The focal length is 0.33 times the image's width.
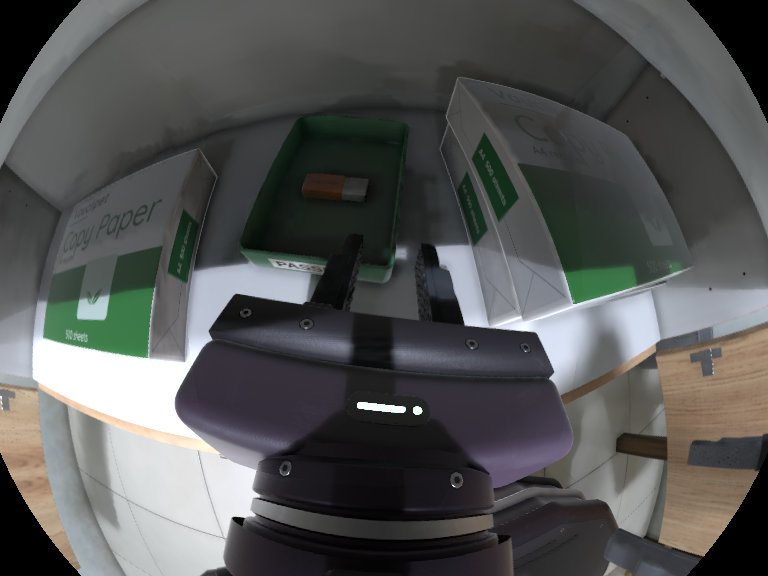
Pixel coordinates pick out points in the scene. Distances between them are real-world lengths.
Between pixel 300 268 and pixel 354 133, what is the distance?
0.567 ft

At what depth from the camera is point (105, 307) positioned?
129 millimetres

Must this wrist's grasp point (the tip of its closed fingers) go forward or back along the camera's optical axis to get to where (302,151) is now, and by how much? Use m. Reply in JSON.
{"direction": "forward", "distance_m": 0.084}

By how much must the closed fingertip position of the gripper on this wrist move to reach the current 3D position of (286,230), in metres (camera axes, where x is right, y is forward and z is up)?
(-0.093, 0.053, 0.029)

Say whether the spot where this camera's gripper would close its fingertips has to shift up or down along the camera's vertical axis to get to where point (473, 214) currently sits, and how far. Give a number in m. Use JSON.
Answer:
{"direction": "up", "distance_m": 0.042}

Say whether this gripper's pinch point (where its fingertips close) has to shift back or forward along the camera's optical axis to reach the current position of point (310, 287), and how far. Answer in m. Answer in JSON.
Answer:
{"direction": "forward", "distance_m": 0.042}

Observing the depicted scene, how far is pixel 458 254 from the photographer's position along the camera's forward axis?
0.731 ft

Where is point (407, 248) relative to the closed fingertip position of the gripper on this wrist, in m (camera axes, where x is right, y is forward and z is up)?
(0.017, 0.058, 0.012)

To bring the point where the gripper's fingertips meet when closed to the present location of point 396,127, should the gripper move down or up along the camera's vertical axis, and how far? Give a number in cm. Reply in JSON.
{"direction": "up", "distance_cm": 15.1}

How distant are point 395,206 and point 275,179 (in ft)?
0.393

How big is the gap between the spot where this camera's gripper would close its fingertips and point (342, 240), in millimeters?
69

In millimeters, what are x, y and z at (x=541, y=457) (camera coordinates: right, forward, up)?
(40, 45, -43)

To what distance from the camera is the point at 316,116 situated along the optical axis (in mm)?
226

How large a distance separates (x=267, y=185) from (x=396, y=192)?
4.83 inches

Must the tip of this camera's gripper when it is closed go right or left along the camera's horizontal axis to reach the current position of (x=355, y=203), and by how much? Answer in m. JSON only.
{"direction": "left", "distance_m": 0.031}

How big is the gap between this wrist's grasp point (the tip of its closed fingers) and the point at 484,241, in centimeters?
8.8

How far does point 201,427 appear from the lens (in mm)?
42

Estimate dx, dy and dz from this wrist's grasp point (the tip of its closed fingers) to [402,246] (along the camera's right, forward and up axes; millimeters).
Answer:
(13, 59, 13)

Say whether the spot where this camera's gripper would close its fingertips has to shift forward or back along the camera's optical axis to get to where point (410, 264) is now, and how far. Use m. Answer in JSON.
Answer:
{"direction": "forward", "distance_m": 0.054}

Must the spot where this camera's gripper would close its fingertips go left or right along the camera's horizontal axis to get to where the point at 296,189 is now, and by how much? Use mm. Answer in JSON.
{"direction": "left", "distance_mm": 92}
